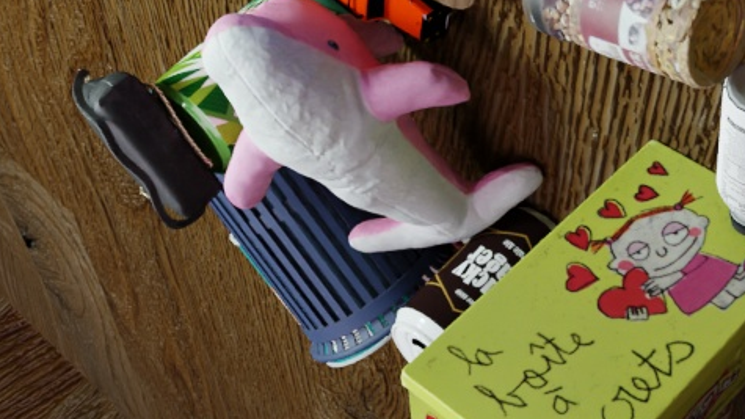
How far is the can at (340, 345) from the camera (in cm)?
126.7
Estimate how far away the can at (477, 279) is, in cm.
100.5
